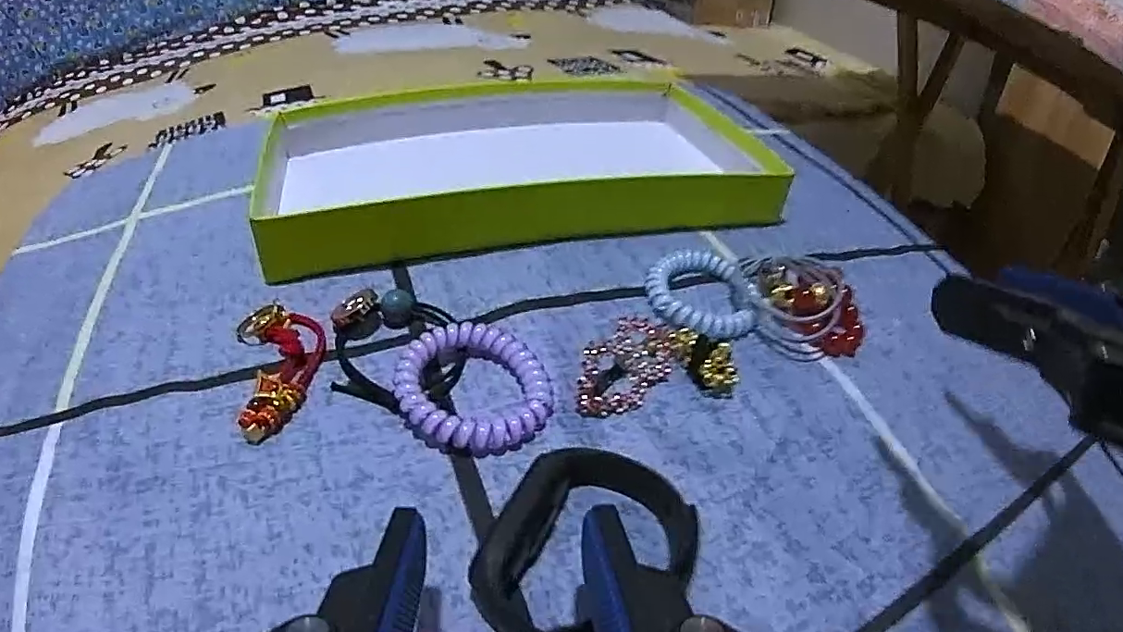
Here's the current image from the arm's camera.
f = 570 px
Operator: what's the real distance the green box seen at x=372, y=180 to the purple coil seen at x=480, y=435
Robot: Around 7.8 inches, point to point.
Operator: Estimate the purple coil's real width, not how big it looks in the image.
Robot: Approximately 2.0 inches.
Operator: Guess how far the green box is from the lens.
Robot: 12.0 inches, roughly.
